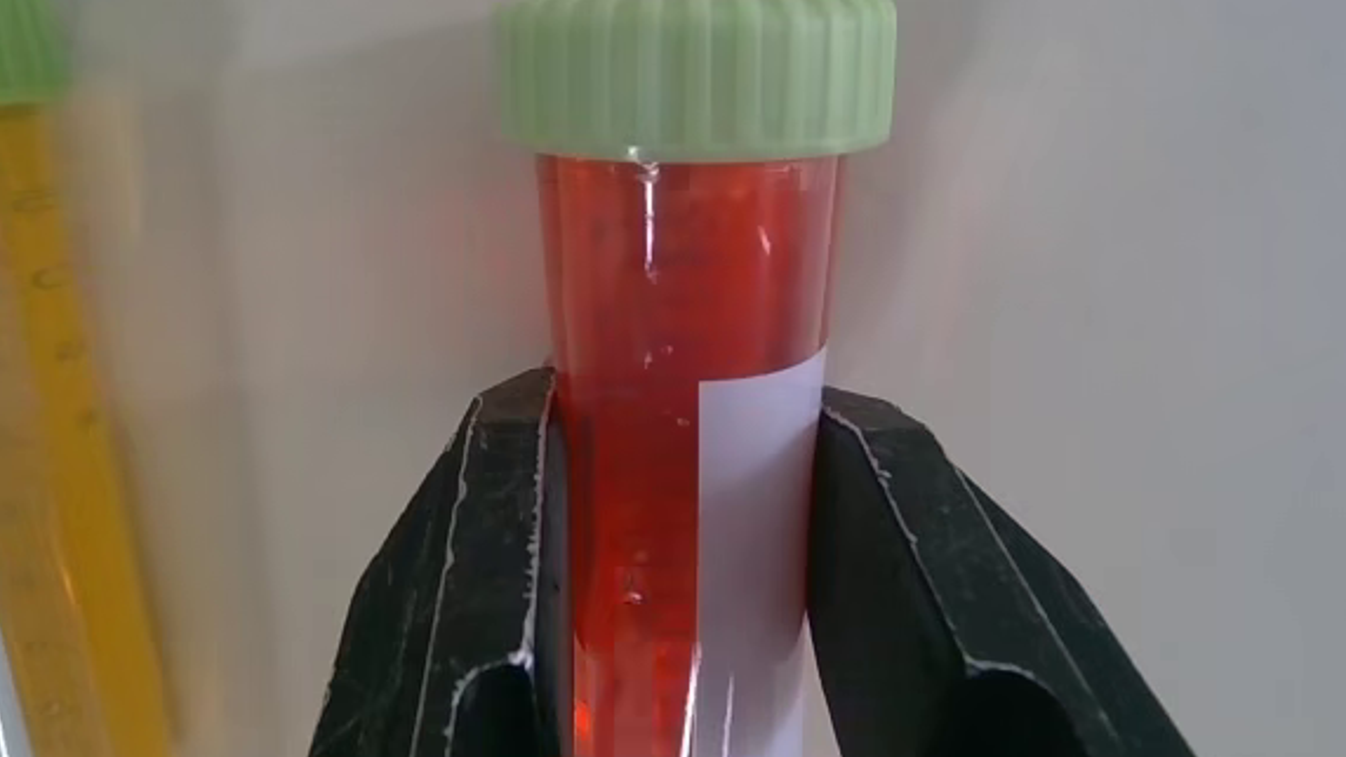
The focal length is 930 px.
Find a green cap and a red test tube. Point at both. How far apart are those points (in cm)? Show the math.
Green cap: at (648, 74), depth: about 7.4 cm
Red test tube: at (690, 121), depth: about 7.4 cm
Difference in the image plane: about 0.5 cm
Depth difference = 7.4 - 7.4 = 0.0 cm
Total distance = sqrt(difference in the image plane^2 + depth difference^2) = sqrt(0.5^2 + 0.0^2) = 0.5 cm
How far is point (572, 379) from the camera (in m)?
0.086
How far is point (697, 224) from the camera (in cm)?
7.7
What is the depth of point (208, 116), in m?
0.107
